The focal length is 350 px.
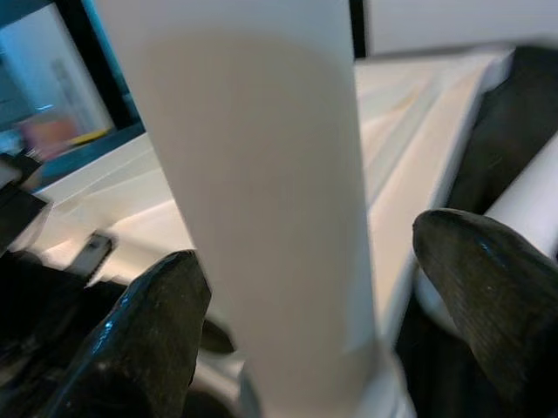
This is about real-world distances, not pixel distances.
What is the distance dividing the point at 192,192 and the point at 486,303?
6.2cm

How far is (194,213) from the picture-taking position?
7.0 centimetres

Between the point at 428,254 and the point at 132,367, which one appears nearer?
the point at 132,367

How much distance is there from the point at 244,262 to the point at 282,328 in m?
0.021

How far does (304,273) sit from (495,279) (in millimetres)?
37

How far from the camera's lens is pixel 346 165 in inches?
2.78

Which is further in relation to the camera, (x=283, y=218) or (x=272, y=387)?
(x=272, y=387)

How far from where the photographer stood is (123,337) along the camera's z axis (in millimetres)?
63

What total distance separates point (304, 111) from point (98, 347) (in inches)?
2.13

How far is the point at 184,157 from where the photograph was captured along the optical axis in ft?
0.210

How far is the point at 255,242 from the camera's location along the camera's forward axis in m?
0.069

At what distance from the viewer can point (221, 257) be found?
74 mm

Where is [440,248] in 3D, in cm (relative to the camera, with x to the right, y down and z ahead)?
(4.0, 1.1, 8.6)

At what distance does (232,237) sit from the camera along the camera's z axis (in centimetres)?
7.0

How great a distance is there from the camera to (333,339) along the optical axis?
0.278 feet

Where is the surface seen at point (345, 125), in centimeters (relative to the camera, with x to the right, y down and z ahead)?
(1.3, -1.5, 6.7)

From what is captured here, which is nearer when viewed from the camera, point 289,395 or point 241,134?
point 241,134

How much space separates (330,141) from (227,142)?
0.019 meters

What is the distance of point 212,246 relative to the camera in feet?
0.239

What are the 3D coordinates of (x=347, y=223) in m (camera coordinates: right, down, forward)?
(0.015, 0.004, 0.076)

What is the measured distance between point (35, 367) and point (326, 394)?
0.116 metres
